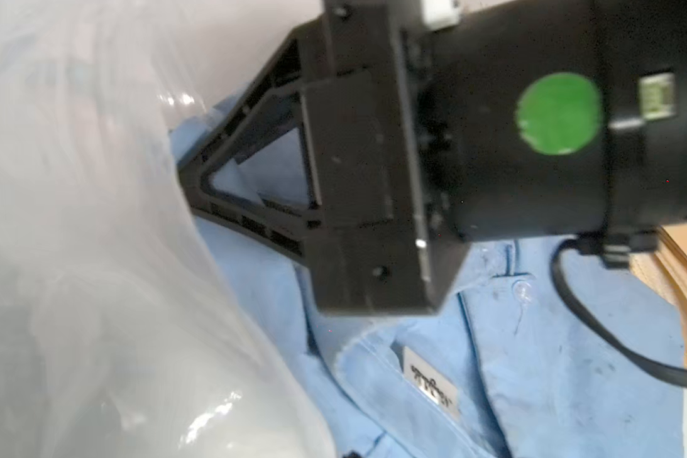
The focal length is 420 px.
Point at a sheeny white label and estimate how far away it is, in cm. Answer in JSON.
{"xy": [422, 374], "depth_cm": 17.5}
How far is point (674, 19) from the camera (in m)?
0.078
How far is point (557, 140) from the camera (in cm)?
8.5
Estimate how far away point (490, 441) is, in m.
0.181
